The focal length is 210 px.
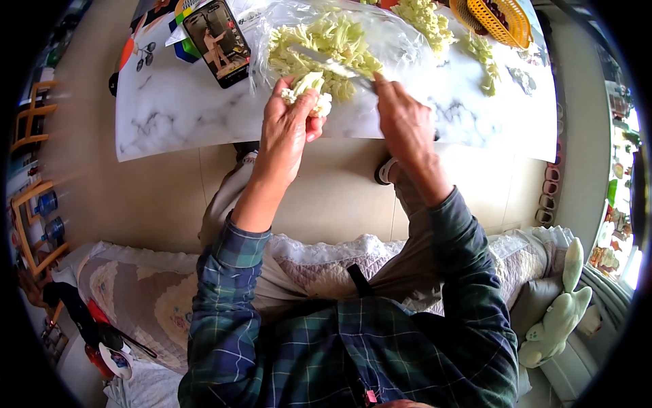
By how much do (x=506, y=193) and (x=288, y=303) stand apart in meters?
1.265

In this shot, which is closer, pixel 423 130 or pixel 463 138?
pixel 423 130

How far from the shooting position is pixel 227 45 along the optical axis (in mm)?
224

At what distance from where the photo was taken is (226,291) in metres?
0.245

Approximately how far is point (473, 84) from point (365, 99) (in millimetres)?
260

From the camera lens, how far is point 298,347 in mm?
235

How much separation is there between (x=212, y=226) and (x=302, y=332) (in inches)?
8.85

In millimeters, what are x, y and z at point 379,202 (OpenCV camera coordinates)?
(217, 15, 856)

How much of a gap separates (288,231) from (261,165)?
2.405 feet

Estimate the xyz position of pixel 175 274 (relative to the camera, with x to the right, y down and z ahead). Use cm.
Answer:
(-54.6, 27.3, 57.0)

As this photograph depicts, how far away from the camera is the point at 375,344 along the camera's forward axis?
0.774ft

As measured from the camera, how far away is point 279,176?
21.5 centimetres

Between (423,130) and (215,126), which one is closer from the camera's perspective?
(423,130)

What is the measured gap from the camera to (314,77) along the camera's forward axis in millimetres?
211

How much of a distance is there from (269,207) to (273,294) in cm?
23.1

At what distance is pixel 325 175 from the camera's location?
82.8 cm

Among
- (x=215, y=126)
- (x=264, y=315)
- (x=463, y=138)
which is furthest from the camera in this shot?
(x=264, y=315)

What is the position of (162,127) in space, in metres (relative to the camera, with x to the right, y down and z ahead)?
(-0.312, -0.135, 0.288)

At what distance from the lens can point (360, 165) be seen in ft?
2.643

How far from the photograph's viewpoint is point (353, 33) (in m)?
0.246

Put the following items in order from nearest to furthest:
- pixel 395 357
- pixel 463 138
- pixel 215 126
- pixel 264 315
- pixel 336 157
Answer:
1. pixel 395 357
2. pixel 215 126
3. pixel 463 138
4. pixel 264 315
5. pixel 336 157

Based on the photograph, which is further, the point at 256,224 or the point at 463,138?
the point at 463,138

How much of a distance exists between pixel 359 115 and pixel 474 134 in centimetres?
25.6
